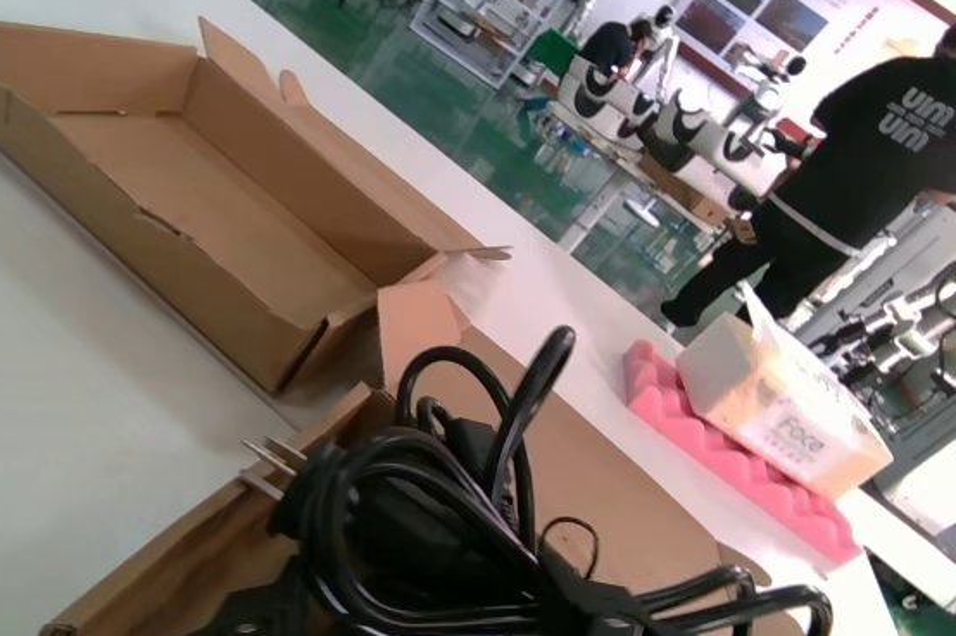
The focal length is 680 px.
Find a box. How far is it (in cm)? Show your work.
Location: (670, 185)
Edges: (639, 163), (723, 221)
Size in the image = sqrt((723 - 639)**2 + (221 - 163)**2) = 102 px
Actual size ~ 26.9 cm
Depth = focal length * actual size / size in the image = 680 * 26.9 / 102 = 179.3 cm
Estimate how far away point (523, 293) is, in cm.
65.1
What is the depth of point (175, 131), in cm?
49.6
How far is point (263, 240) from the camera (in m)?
0.457
